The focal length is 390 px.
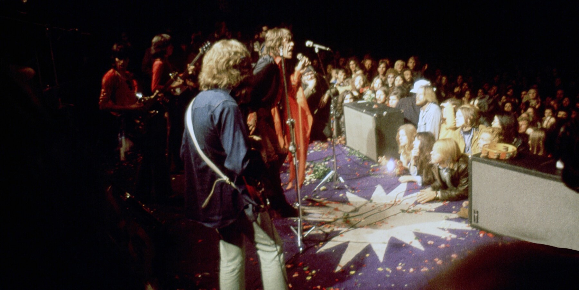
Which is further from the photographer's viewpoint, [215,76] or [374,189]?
[374,189]

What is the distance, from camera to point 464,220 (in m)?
4.01

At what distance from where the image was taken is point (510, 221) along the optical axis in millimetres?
3447

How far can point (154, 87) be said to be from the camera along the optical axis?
183 inches

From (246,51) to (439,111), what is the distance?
3.79 metres

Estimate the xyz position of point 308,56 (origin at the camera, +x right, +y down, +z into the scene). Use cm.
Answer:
(56, -253, 1108)

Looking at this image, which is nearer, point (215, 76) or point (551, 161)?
point (215, 76)

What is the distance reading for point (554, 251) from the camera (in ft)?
4.97

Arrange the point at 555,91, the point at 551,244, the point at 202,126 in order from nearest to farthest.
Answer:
1. the point at 202,126
2. the point at 551,244
3. the point at 555,91

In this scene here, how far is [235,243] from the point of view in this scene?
91.9 inches

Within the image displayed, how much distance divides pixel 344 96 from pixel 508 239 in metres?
4.46

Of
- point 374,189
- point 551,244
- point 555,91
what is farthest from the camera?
point 555,91

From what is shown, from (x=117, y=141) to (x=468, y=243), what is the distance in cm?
661

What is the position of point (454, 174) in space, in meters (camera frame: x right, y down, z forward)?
(1.92, 0.35, 4.52)

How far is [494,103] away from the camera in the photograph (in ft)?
19.3

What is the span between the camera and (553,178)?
3.02 m

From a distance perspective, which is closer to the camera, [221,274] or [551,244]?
[221,274]

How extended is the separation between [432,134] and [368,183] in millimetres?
1063

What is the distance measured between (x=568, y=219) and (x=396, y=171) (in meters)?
2.62

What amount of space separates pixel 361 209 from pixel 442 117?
1.91m

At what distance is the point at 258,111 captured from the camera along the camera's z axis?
3.78 meters

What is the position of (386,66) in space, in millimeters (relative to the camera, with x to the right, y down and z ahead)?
(2015, -1622, 8031)

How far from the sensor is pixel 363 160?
21.0 ft
